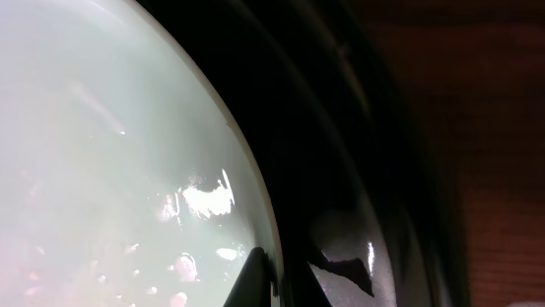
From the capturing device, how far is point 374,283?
102 millimetres

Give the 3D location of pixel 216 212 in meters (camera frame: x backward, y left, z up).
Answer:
(-0.103, 0.018, -0.019)

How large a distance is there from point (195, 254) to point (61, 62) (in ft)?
0.243

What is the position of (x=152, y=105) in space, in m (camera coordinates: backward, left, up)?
(-0.095, 0.036, 0.014)

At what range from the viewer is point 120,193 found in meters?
0.107

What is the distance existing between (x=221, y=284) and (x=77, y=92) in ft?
0.257

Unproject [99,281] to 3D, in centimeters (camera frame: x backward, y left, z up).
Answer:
(-11.8, 6.5, -4.8)

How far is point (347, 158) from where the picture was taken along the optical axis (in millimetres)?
91

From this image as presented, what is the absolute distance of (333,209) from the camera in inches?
3.81

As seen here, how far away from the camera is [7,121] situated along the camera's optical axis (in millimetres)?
105

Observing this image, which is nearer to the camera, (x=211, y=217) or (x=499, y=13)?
(x=499, y=13)

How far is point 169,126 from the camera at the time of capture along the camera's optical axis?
0.097 m

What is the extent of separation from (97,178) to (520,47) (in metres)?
0.127

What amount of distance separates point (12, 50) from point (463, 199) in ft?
0.465

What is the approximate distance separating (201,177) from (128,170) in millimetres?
25

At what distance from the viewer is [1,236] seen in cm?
12.0

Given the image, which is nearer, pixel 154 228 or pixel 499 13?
pixel 499 13

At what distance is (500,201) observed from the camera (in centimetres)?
8.9

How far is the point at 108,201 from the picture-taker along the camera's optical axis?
4.27 inches

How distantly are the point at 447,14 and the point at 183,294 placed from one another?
11.8cm
